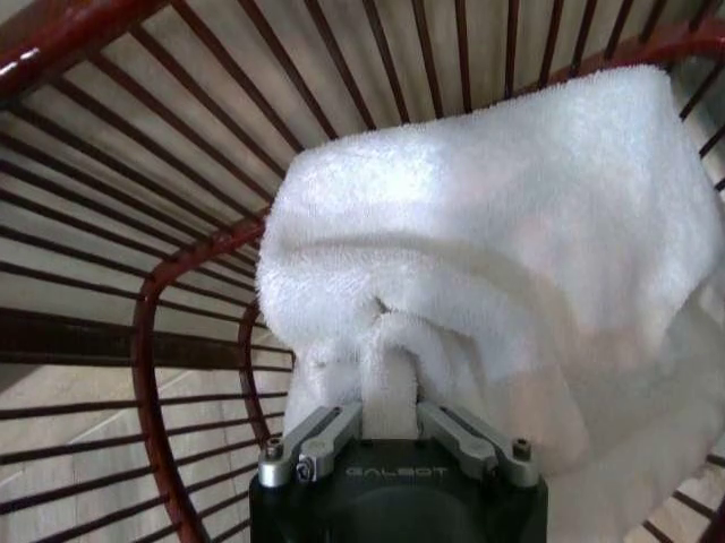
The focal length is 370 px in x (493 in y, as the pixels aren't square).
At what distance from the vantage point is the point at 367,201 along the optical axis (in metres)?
0.173

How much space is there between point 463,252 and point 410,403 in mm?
57

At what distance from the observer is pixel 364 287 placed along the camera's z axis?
160mm

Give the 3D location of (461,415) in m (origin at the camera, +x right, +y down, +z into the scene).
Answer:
(0.041, 0.044, 0.160)

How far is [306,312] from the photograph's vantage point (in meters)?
0.168

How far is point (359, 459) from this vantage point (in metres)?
0.136

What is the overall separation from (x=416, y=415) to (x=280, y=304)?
73mm

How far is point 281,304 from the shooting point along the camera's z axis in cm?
16.9

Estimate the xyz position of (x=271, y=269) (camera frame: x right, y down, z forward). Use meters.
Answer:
(-0.045, -0.003, 0.172)

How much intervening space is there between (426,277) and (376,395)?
0.045 metres

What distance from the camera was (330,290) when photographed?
16.4 cm

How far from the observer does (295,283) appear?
0.167 m

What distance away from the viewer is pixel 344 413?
0.161 m
